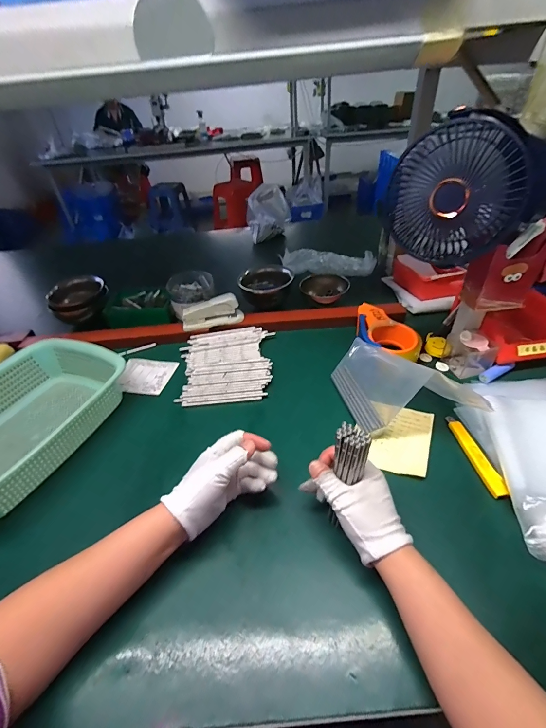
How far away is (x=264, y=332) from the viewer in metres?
0.689

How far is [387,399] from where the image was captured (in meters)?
0.461

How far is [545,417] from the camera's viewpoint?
45.6cm

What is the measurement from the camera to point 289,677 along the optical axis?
0.992ft

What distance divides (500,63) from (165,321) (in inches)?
27.55

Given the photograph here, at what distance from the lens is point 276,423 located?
0.532m

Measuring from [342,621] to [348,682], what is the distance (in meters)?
0.052

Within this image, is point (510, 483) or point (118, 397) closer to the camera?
point (510, 483)

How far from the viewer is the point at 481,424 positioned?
478 millimetres

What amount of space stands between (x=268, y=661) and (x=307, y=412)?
1.029 ft

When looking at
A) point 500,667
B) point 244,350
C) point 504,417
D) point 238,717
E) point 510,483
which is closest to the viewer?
point 500,667

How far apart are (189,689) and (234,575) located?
0.329 feet

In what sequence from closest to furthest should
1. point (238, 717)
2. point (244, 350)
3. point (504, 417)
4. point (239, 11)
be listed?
point (238, 717)
point (239, 11)
point (504, 417)
point (244, 350)

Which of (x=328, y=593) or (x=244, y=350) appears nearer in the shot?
(x=328, y=593)

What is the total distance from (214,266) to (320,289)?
0.532 m

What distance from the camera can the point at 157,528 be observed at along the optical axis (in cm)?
34.1

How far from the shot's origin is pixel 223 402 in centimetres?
55.9

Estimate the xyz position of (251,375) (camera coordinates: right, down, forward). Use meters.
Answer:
(-0.037, 0.021, 0.583)

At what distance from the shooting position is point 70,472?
0.480 m

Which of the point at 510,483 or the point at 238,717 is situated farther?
the point at 510,483

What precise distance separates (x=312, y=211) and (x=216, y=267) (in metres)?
1.862

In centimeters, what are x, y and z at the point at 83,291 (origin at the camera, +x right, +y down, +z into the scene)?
(-45.7, -17.4, 80.9)

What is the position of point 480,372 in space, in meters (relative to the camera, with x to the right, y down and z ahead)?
(0.346, 0.014, 0.559)
